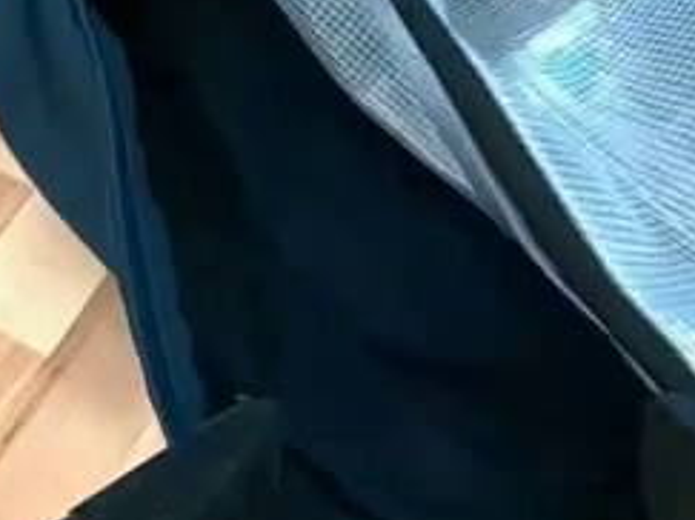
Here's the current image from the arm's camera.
- distance the point at (41,318) and the point at (35,44)
A) 219 millimetres
B) 106 millimetres
- B)
- Between the point at (41,318) and the point at (35,44), which is further from where the shot was taken?
A) the point at (35,44)
B) the point at (41,318)
- B)
- Which one's further back, the point at (664,135) or the point at (347,304)?
A) the point at (347,304)
B) the point at (664,135)
- A)
- What's the distance from my viewpoint to the point at (27,364)?
A) 216 millimetres
B) 328 millimetres
- B)
- Depth to the point at (404,181), please.
A) 1561 millimetres
B) 729 millimetres
C) 341 millimetres
D) 159 millimetres
- C)
- depth of the point at (501,30)
A) 204 millimetres
B) 408 millimetres
C) 288 millimetres
- C)
